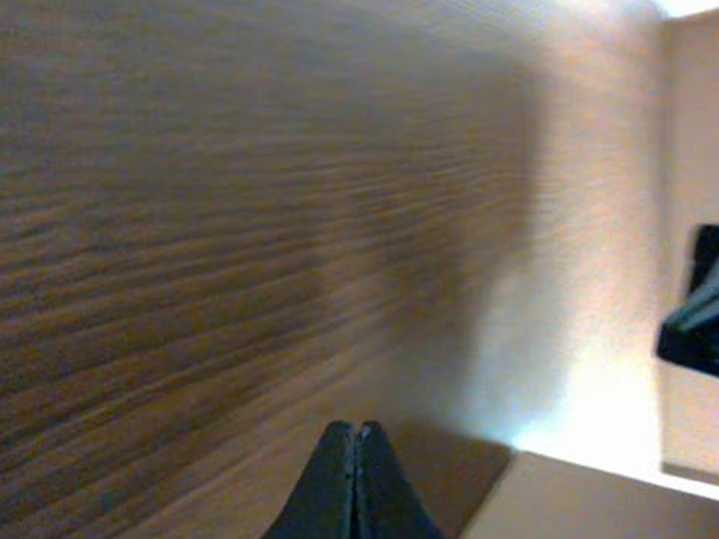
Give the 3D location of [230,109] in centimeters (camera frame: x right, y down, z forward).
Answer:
(-2.8, -3.4, 10.5)

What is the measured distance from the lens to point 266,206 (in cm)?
11.4

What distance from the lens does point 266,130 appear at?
0.373ft

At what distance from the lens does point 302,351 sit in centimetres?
12.5

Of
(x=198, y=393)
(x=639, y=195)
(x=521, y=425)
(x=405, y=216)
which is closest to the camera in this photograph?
(x=198, y=393)

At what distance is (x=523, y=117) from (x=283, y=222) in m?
0.18

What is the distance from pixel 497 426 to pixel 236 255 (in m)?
0.17

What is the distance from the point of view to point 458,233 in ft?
0.64

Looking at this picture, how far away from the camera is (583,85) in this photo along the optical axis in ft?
1.12

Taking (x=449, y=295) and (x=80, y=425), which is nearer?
(x=80, y=425)

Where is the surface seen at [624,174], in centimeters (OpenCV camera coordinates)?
(26.2, -9.4, 48.1)

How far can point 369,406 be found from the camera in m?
0.15

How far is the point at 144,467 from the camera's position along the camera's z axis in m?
0.09

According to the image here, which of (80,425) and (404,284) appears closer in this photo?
(80,425)

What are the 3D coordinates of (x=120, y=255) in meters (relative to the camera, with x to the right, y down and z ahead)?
(-0.043, -0.002, 0.087)

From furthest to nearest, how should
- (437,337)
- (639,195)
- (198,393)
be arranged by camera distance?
(639,195)
(437,337)
(198,393)

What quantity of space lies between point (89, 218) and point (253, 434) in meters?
0.06

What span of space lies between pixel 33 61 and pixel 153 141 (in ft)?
0.07

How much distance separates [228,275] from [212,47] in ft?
0.16

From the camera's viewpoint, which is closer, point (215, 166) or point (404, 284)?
point (215, 166)

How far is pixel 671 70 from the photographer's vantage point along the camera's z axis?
75.9 centimetres

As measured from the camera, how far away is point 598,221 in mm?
397

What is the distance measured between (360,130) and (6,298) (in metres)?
0.10
